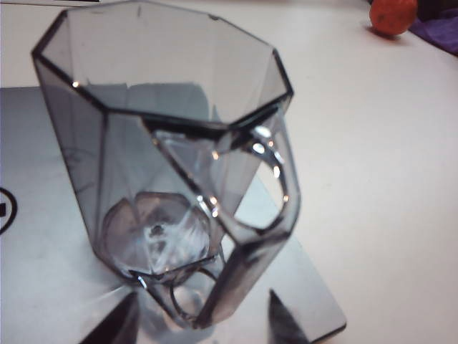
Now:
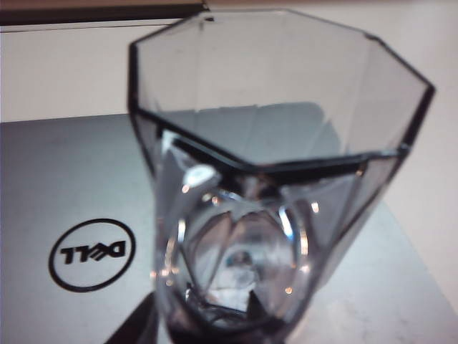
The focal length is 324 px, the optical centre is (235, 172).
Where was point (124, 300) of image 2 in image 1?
[10, 254]
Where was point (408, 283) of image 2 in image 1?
[263, 218]
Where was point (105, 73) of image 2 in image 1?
out of view
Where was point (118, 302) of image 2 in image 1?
[3, 256]
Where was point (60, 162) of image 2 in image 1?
out of view
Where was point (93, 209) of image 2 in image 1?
out of view
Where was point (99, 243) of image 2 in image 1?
out of view
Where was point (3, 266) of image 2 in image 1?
out of view
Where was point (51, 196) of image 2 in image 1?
out of view
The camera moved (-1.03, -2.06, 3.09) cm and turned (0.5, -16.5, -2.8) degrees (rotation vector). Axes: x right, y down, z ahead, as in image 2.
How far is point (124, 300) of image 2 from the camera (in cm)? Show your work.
In image 1: (10, 254)
Lens distortion: small
With the camera's turn undone = (10, 254) rotated by (-0.5, 16.5, 2.8) degrees = (125, 238)
Shift in y = 238 - 300 = -62 px
Pixels from centre = 238 - 172 = 66 px
Depth = (focal length * move down - pixels from centre * move ahead) / shift = (324 * (-2.06) - 66 * 3.09) / (-62) = (-667.44 - 203.94) / (-62) = -871.38 / (-62) = 14.1 cm
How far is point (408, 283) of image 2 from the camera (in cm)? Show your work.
In image 1: (263, 218)
Lens distortion: small
With the camera's turn undone = (263, 218) rotated by (-0.5, 16.5, 2.8) degrees = (360, 228)
Shift in y = 228 - 283 = -55 px
Pixels from centre = 228 - 172 = 56 px
Depth = (focal length * move down - pixels from centre * move ahead) / shift = (324 * (-2.06) - 56 * 3.09) / (-55) = (-667.44 - 173.04) / (-55) = -840.48 / (-55) = 15.3 cm
